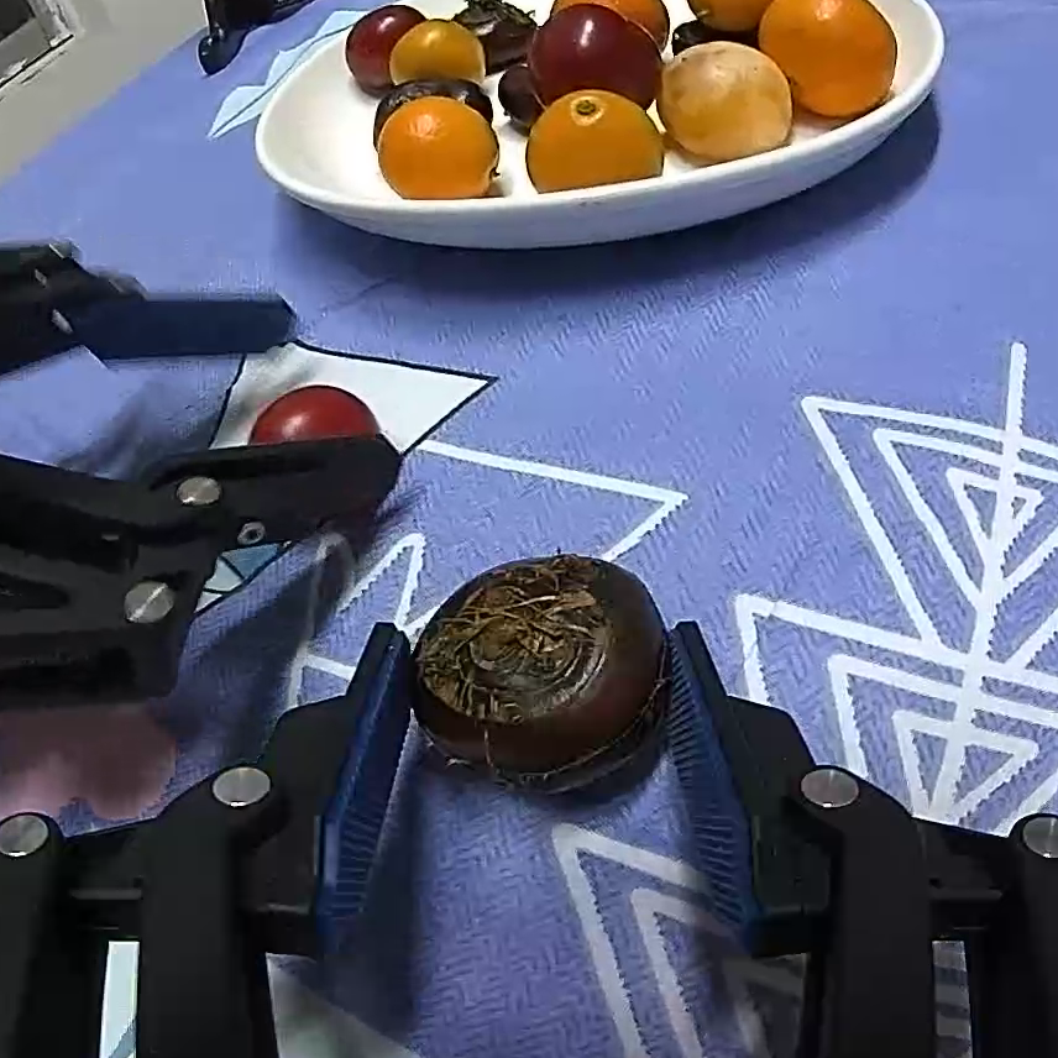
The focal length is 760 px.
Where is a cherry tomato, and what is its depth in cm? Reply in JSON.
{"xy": [318, 409], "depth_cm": 16.7}
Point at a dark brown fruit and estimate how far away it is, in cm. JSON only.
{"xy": [537, 682], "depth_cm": 10.5}
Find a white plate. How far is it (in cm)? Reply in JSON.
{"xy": [318, 153], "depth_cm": 26.5}
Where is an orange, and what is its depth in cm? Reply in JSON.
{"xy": [826, 36], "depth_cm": 19.3}
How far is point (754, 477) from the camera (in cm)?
15.3
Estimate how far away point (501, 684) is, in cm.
10.7
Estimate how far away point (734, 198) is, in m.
0.18
